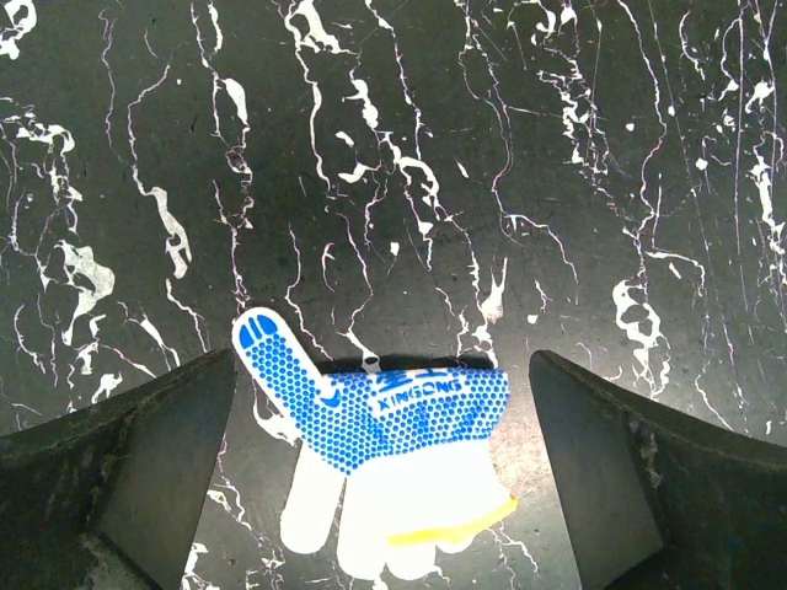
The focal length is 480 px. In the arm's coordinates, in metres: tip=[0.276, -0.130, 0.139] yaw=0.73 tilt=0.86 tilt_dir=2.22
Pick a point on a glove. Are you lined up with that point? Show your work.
Glove: pixel (397, 435)
Where the gripper would land if it went straight down: (365, 327)
Offset right in the picture: about 0.016 m
Offset up in the picture: about -0.056 m
Picture right, in the arm's axes = (cos(yaw), sin(yaw)) = (cos(0.73), sin(0.73)) = (0.745, 0.667)
Picture up, in the arm's axes = (-sin(yaw), cos(yaw)) = (-0.667, 0.745)
Move = offset right * picture right + offset up * picture up = 0.016 * (0.745, 0.667) + (-0.056) * (-0.667, 0.745) = (0.049, -0.031) m
Goal = tip + move = (0.276, -0.130) + (0.049, -0.031) = (0.325, -0.161) m
Distance to move = sqrt(0.049^2 + (-0.031)^2) = 0.058 m
Lined up (within 0.02 m)? 0.058 >= 0.02, so no
